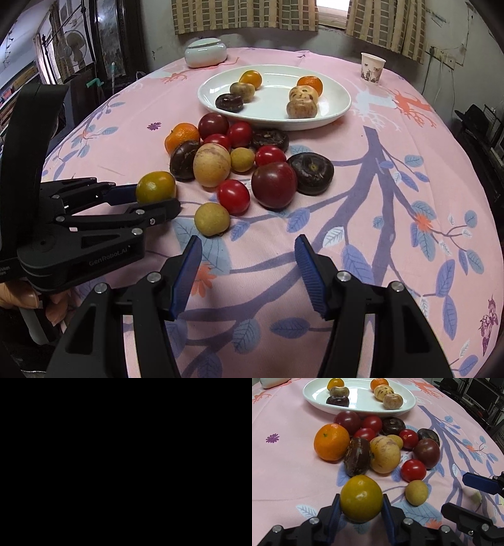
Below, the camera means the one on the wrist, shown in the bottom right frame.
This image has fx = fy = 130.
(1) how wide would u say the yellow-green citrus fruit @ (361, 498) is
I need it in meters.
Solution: roughly 0.037 meters
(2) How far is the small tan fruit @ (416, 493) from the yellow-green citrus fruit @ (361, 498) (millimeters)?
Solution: The distance is about 59 millimeters.
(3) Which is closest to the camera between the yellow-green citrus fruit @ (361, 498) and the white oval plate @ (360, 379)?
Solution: The yellow-green citrus fruit, it seems.
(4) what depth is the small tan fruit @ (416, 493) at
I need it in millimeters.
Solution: 116 millimeters or so.
